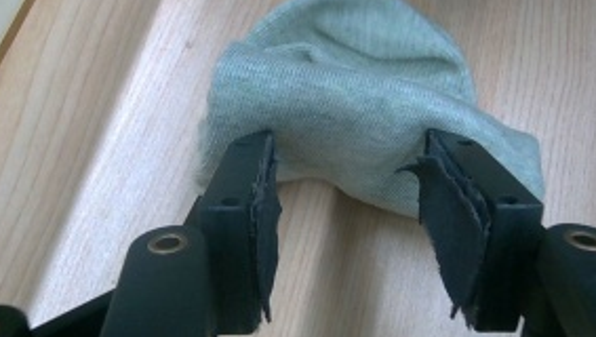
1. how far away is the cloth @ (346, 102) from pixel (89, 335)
6.1 centimetres
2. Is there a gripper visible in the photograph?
Yes, there is.
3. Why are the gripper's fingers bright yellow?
They are not yellow; they are black.
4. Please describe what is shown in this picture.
Two black gripper fingers with torn-looking inner pads are positioned at a crumpled, pale blue-green piece of fabric on a light wood-grained surface.
